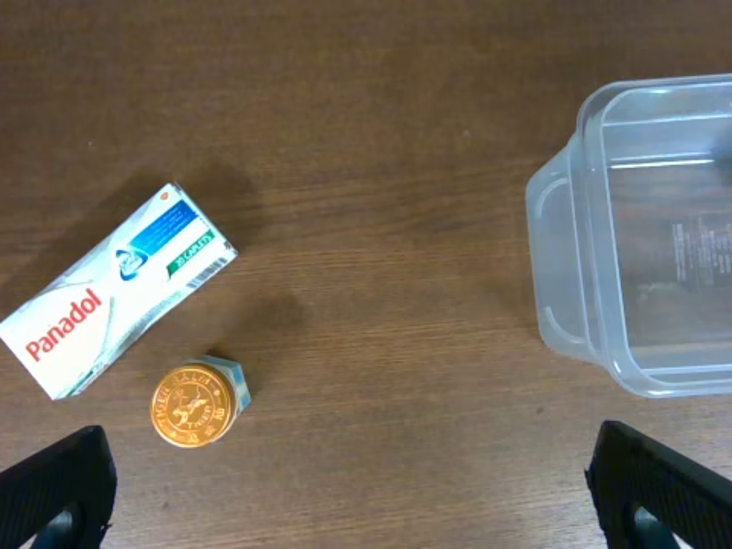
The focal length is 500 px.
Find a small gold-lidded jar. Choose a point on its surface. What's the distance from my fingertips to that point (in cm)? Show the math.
Where the fingertips would meet: at (352, 451), depth ~ 9.5 cm
Small gold-lidded jar: at (194, 403), depth ~ 23.4 cm
Forward = object depth - fingertip depth = 23.4 - 9.5 = 13.9 cm
Right of the fingertips ~ -7.6 cm
Down from the fingertips ~ 2.7 cm
Straight-line distance = sqrt(forward**2 + right**2 + down**2) = sqrt(13.9**2 + (-7.6)**2 + 2.7**2) = 16.1 cm
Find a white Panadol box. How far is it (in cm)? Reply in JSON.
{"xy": [112, 290], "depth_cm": 25.4}
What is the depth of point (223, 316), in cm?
29.0
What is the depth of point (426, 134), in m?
0.306
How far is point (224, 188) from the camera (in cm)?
29.7
